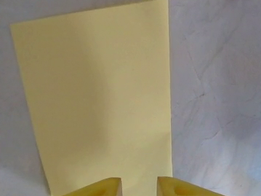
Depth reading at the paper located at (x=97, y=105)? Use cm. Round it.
16
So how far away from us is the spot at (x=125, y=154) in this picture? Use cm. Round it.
19
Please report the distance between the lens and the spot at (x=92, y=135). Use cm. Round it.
17
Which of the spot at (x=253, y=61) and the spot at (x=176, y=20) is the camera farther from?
spot at (x=253, y=61)
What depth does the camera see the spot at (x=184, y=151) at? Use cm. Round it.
24
